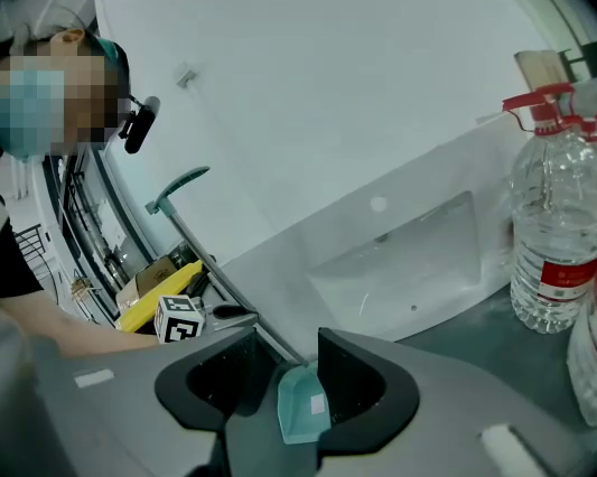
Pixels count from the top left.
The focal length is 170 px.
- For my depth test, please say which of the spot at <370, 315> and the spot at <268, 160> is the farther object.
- The spot at <268, 160>.
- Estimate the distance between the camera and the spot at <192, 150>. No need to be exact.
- 538 mm.
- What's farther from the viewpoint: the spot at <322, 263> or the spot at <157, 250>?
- The spot at <157, 250>.
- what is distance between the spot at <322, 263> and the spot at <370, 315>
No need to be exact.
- 229 mm.
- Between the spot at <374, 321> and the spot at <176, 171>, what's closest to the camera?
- The spot at <374, 321>.
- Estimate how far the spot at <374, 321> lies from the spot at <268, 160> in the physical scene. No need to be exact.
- 607 mm.
